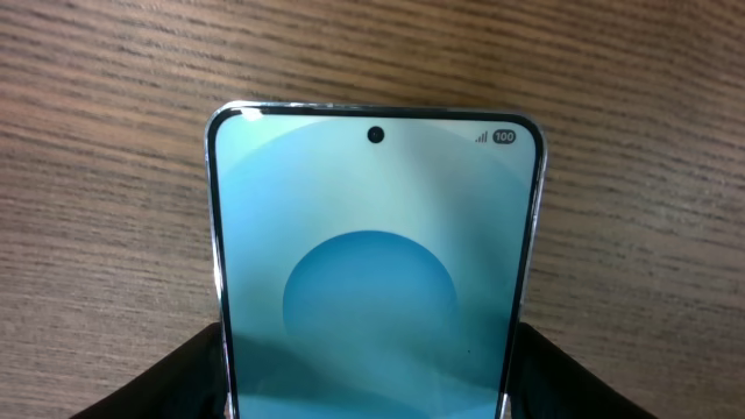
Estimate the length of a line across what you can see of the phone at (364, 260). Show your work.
Real size ≈ 6.8 cm
Opposite edges: (215, 260), (527, 260)
Size in the image = 527 − 215 = 312 px
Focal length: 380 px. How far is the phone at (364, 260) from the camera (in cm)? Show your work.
Depth = focal length × real size / size in the image = 380 × 6.8 / 312 = 8.3 cm
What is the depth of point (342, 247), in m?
0.08
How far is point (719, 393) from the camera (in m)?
0.11
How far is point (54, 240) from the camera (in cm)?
9.1
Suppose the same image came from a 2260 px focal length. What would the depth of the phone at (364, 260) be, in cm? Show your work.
Depth = focal length × real size / size in the image = 2260 × 6.8 / 312 = 49.3 cm
